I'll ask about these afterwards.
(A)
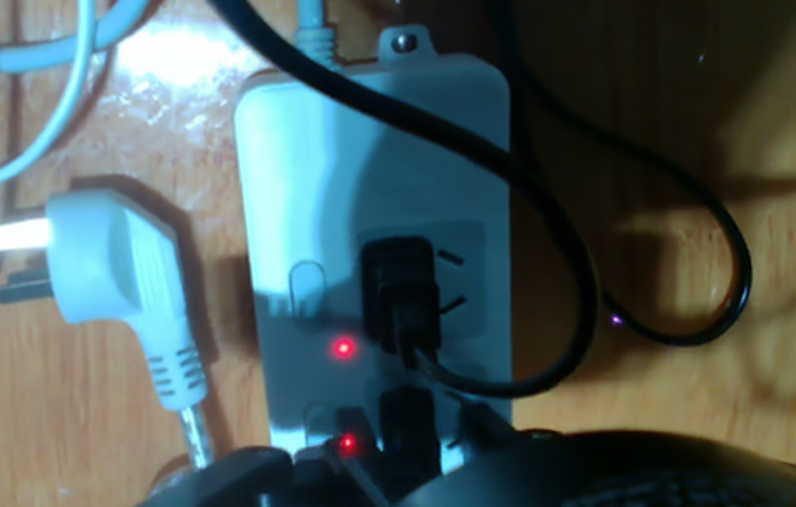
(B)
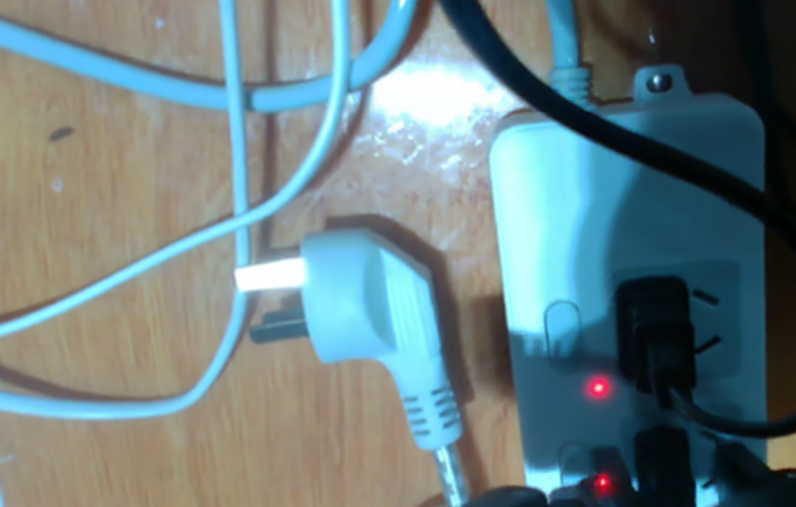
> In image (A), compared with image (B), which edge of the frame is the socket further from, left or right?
right
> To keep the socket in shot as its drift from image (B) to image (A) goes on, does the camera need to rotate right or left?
left
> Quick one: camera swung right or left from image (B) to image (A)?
right
